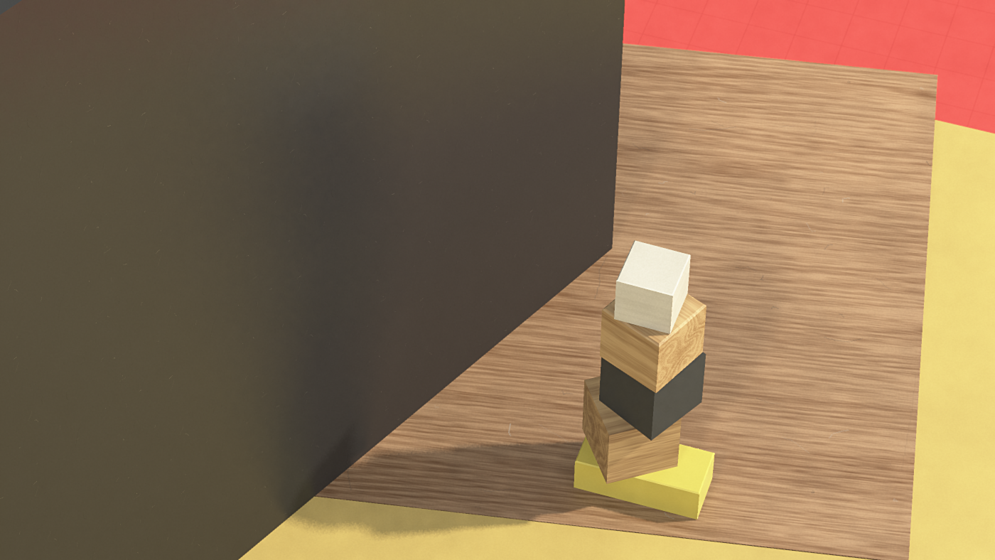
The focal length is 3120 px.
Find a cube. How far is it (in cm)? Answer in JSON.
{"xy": [652, 286], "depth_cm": 132.1}
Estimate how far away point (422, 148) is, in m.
1.340
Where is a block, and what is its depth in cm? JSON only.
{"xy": [653, 347], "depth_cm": 133.6}
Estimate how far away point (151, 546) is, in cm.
133.5
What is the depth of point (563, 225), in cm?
148.0
